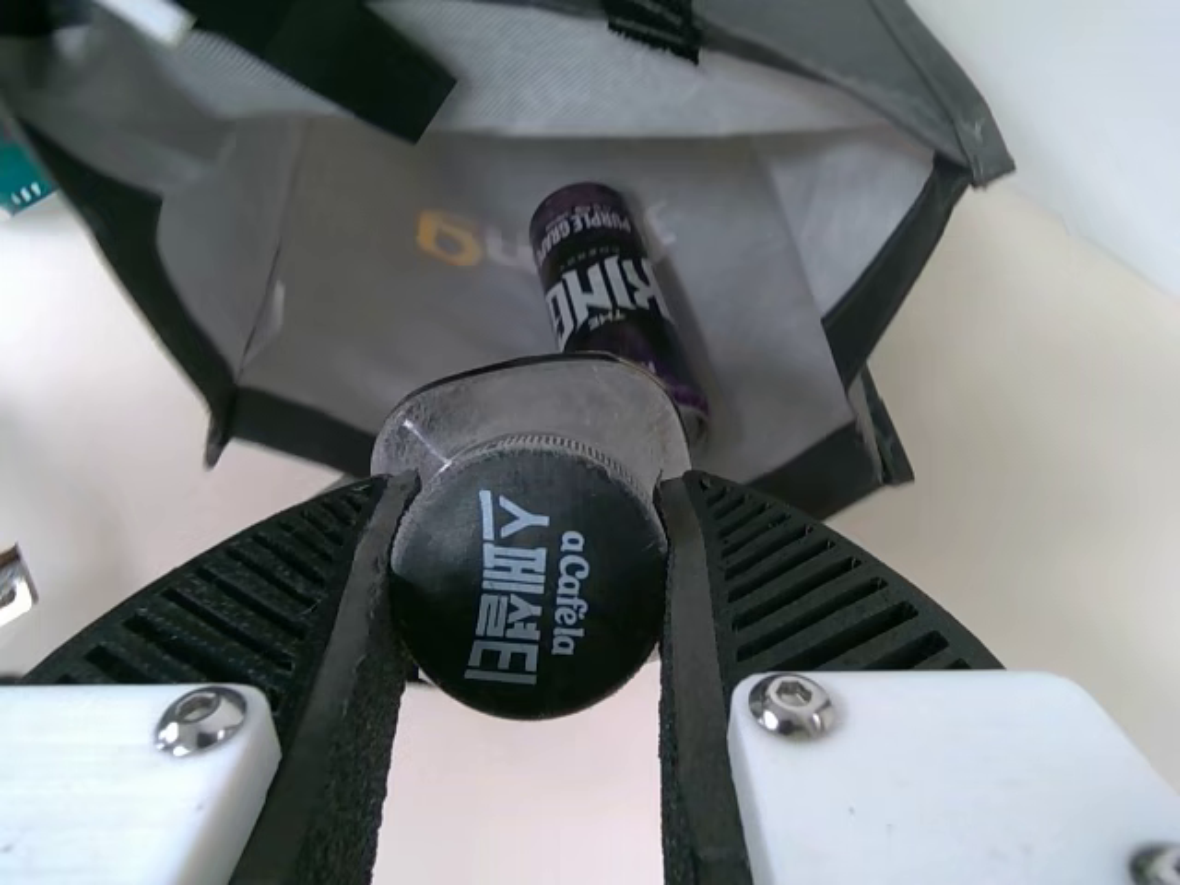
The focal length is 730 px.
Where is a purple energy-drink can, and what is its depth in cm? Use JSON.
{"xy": [603, 295], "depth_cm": 32.5}
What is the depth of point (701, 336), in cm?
35.2
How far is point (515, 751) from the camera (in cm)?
31.4
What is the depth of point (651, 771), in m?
0.307
